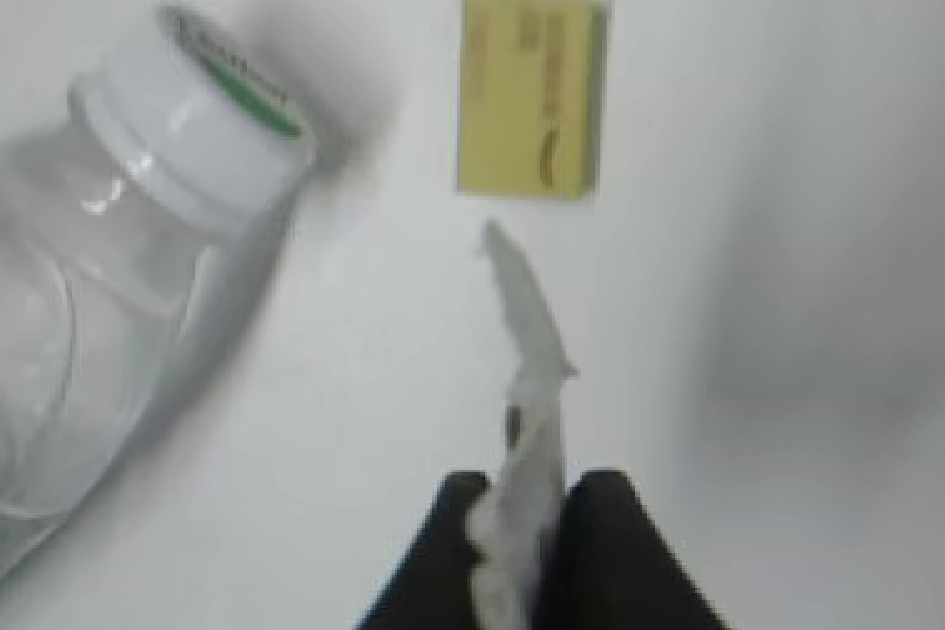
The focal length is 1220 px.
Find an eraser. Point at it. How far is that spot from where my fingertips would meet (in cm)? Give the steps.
Where the fingertips would meet: pixel (540, 570), depth ~ 12.1 cm
Eraser: pixel (533, 48), depth ~ 19.2 cm
Forward = object depth - fingertip depth = 19.2 - 12.1 = 7.1 cm
Right of the fingertips ~ -0.2 cm
Down from the fingertips ~ -6.7 cm
Straight-line distance = sqrt(forward**2 + right**2 + down**2) = sqrt(7.1**2 + (-0.2)**2 + (-6.7)**2) = 9.8 cm
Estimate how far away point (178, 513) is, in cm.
22.9
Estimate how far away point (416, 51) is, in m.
0.204
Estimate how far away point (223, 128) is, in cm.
17.0
